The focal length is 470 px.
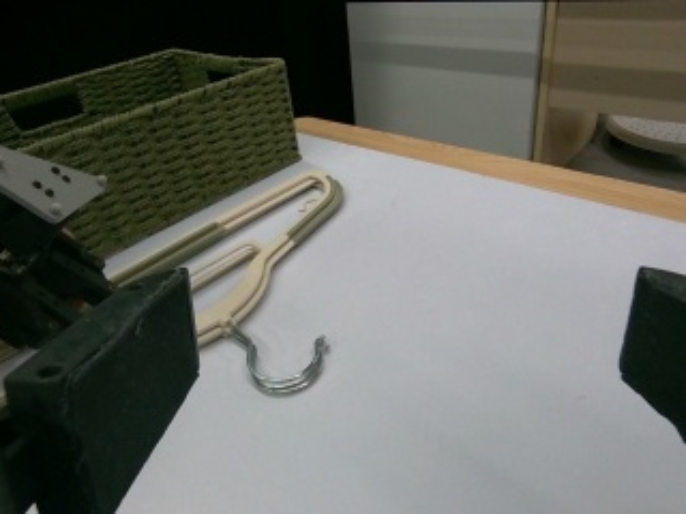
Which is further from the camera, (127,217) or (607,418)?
(127,217)

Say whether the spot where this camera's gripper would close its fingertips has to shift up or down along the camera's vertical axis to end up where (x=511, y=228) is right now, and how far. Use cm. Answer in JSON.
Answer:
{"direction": "up", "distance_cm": 3.2}

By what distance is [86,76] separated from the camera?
2.040ft

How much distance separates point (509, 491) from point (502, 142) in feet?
4.928

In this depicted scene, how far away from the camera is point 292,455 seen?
0.851 feet

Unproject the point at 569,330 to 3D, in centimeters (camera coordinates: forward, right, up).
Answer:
(30.2, 15.1, -4.9)

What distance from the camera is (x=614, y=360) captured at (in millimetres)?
276

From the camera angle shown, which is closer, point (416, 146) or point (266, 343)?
point (266, 343)

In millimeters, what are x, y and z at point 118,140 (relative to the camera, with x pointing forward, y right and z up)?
(432, -203, 106)

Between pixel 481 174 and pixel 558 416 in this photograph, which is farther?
pixel 481 174

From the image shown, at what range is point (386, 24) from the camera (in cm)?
161.0

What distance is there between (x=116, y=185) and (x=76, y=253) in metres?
0.130

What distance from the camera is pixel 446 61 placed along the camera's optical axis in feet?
5.051

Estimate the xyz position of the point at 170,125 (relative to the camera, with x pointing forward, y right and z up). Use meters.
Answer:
(0.462, -0.167, 0.129)

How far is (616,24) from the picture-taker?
120.2cm

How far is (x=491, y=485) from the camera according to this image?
0.228 meters

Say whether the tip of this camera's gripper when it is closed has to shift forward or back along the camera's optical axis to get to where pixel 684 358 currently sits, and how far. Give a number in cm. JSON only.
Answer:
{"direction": "back", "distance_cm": 3.6}

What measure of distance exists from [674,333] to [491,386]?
0.692 feet

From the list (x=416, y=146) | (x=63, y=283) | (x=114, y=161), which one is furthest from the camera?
(x=416, y=146)

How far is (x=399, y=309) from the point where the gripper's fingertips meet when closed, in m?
0.235

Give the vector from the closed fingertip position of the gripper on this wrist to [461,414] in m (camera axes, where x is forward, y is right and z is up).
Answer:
(0.151, 0.054, -0.084)

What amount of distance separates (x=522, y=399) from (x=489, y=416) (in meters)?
0.023

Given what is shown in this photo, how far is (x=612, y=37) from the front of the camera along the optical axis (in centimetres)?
122.1

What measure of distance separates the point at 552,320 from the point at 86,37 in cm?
113.9

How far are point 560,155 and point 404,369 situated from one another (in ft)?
5.297

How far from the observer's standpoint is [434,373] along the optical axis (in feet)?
0.954

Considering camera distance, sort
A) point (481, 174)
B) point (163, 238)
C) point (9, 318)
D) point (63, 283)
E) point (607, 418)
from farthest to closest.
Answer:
point (481, 174), point (163, 238), point (63, 283), point (9, 318), point (607, 418)
